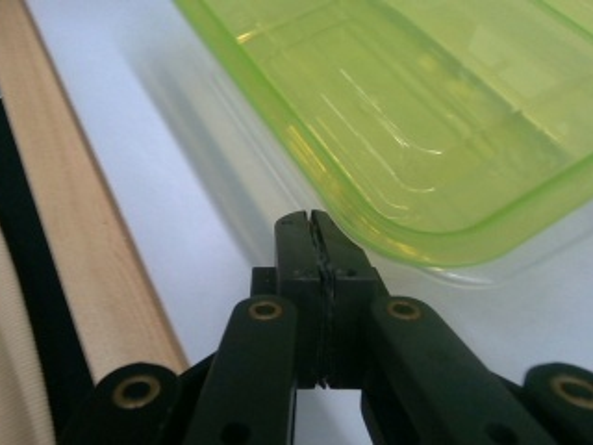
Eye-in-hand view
[INFO] point (201, 151) camera distance: 15.9 centimetres
[INFO] depth of point (113, 223): 15.2 centimetres
[INFO] nearest pick (point (204, 47), point (512, 317)): Point (512, 317)
